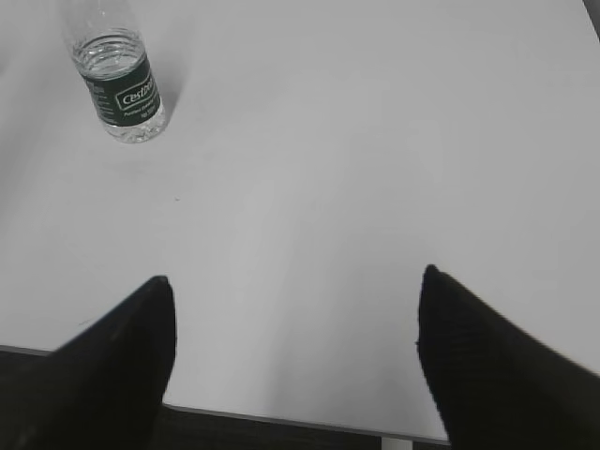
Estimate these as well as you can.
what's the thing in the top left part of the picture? a clear plastic bottle with a dark label
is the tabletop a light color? yes, it's light
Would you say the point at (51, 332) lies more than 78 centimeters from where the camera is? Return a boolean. false
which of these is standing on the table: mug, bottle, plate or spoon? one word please bottle
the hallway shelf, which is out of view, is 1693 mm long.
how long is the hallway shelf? the hallway shelf is 1693 mm long.
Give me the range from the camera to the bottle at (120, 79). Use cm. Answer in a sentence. The bottle at (120, 79) lies at roughly 36.9 centimeters from the camera.
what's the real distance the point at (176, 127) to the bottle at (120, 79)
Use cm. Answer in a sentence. The direct distance between the point at (176, 127) and the bottle at (120, 79) works out to 8.2 centimeters.
